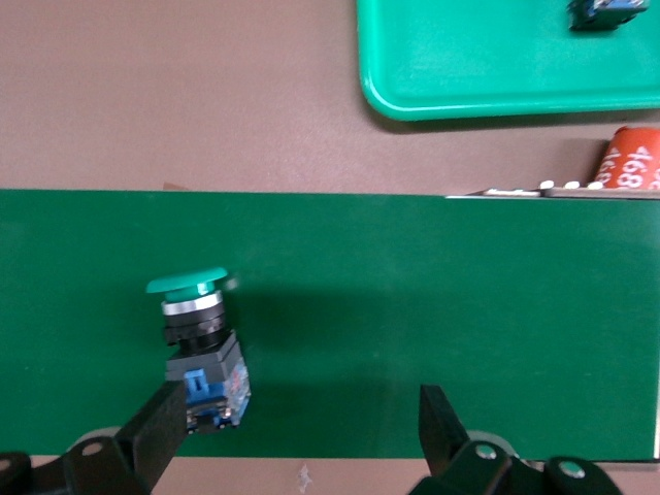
Prompt: How far away does the spot at pixel <93, 201> sit from the point where this was shot, in cm?
Response: 21.4 centimetres

Prompt: Is the button at <200, 347> nearer to the camera than the spot at pixel <223, 24>, or the other way round?
Response: The button at <200, 347>

Prompt: How far into the scene is the spot at pixel <584, 128>, counting from the camera, in cm?
Response: 28.6 centimetres

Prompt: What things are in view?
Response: Push-button switch, green belt or board, green tray, orange object with white markings, part of another device, black gripper fingers.

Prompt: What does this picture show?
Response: A black gripper reaches over a flat green surface where a push-button switch with a green cap lies, with a green tray and an orange object with white markings beyond it.

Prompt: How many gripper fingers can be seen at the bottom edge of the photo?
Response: Two gripper fingers.

Prompt: Say which is nearer to the lens: the spot at pixel <194, 382> or the spot at pixel <319, 204>.
Response: The spot at pixel <194, 382>

